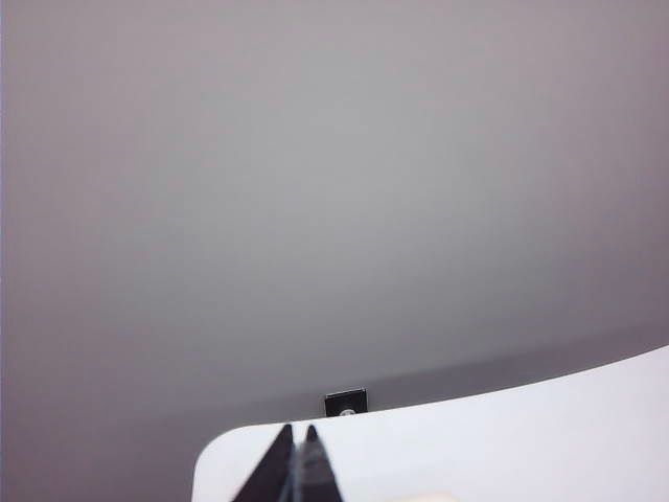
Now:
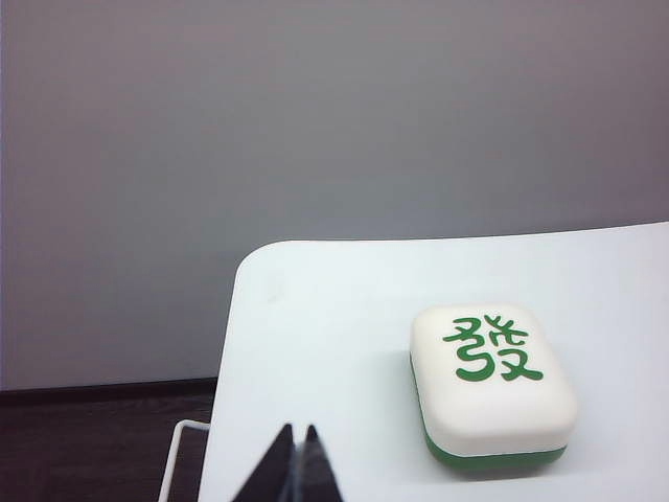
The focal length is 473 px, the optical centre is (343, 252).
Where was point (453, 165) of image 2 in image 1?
[390, 314]
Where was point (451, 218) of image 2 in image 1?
[395, 358]
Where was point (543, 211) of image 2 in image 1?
[475, 345]
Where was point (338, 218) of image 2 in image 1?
[290, 370]
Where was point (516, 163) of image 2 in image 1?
[445, 307]
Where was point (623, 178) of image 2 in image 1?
[537, 310]
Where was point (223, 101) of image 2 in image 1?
[177, 281]
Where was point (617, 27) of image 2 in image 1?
[507, 197]
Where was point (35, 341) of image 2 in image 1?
out of view
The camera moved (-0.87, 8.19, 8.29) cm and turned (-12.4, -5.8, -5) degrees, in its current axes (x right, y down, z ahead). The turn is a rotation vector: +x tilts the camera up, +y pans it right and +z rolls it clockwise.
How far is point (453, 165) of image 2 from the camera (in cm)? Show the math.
In image 1: (390, 314)
Lens distortion: small
Without the rotation = (390, 314) rotated by (12.4, 5.8, 5) degrees = (438, 217)
Parallax in y = 217 - 165 = 52 px
Pixels from centre = 217 - 252 = -35 px
Depth = (focal length * move down - pixels from centre * move ahead) / parallax = (473 * 8.19 - (-35) * 8.29) / 52 = (3873.87 - (-290.15)) / 52 = 4164.02 / 52 = 80.1 cm
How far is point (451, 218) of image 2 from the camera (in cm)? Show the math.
In image 1: (395, 358)
Lens distortion: small
Without the rotation = (395, 358) rotated by (12.4, 5.8, 5) degrees = (437, 261)
Parallax in y = 261 - 218 = 43 px
Pixels from centre = 261 - 252 = 9 px
Depth = (focal length * move down - pixels from centre * move ahead) / parallax = (473 * 8.19 - 9 * 8.29) / 43 = (3873.87 - 74.61) / 43 = 3799.26 / 43 = 88.4 cm
